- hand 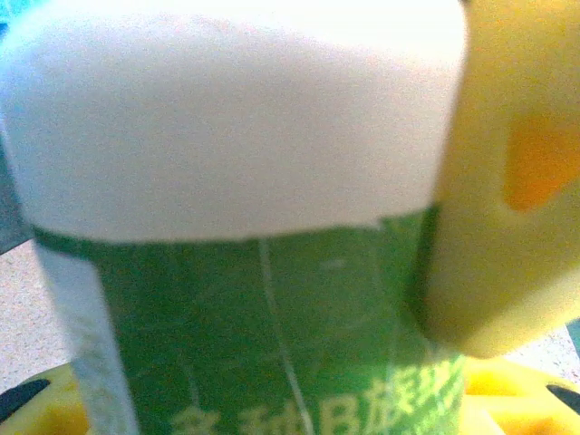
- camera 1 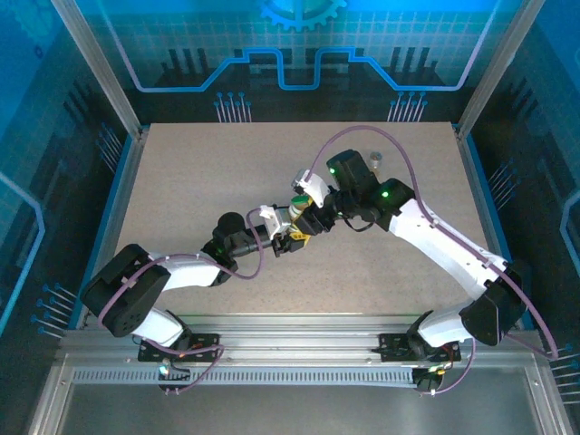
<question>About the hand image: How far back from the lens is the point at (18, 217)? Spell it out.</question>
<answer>fifty-three centimetres</answer>
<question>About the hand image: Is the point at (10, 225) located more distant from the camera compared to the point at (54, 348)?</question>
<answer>yes</answer>
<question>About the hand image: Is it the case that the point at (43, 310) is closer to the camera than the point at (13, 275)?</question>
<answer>yes</answer>
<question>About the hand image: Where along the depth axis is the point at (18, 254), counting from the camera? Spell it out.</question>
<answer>fifty centimetres</answer>
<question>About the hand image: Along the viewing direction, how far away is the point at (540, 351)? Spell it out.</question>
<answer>thirty centimetres</answer>
